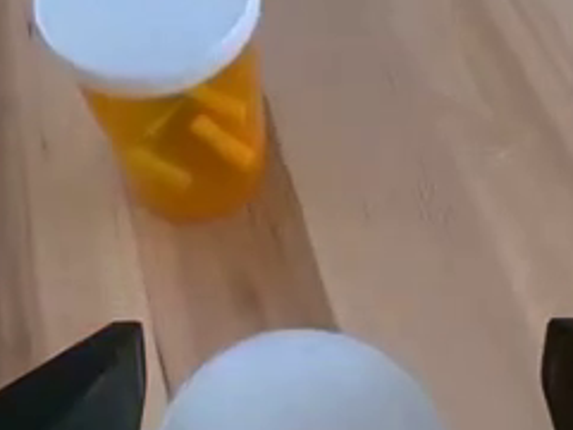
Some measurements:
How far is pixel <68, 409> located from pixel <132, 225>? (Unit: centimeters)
13.0 centimetres

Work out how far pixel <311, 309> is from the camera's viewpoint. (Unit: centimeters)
19.1 centimetres

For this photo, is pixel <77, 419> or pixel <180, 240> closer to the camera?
pixel <77, 419>

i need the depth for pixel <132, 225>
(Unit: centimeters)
20.4 centimetres

